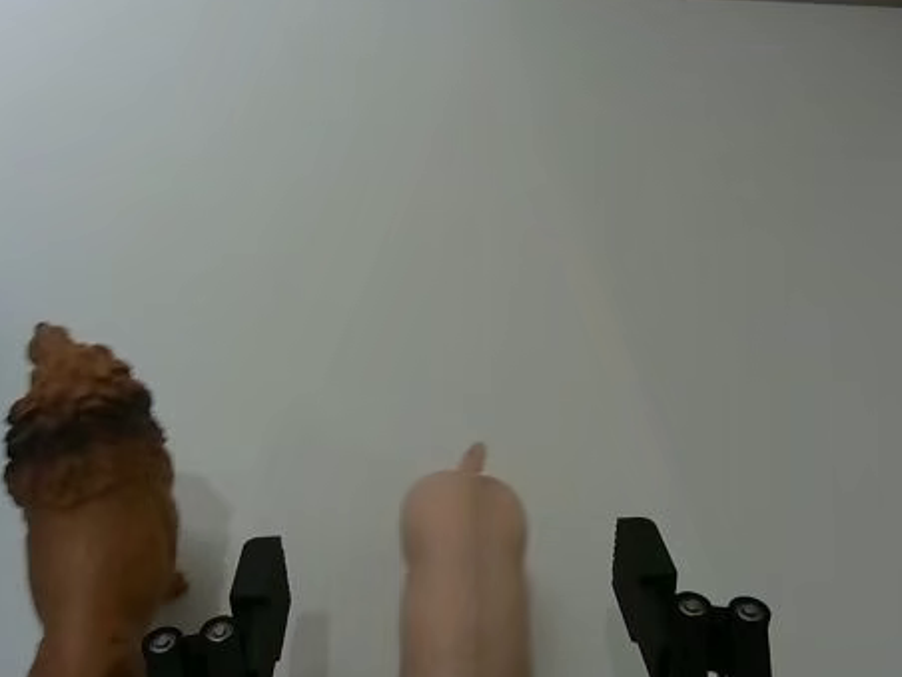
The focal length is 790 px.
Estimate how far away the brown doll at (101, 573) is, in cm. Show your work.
Physical size: about 2.9 cm
Edges: (30, 580), (175, 566)
Apparent size = sqrt((175 - 30)^2 + (580 - 566)^2) = 146 px
Depth = focal length * physical size / apparent size = 790 * 2.9 / 146 = 15.7 cm
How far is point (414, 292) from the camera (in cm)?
28.5
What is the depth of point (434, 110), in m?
0.359
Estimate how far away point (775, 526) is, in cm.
23.4
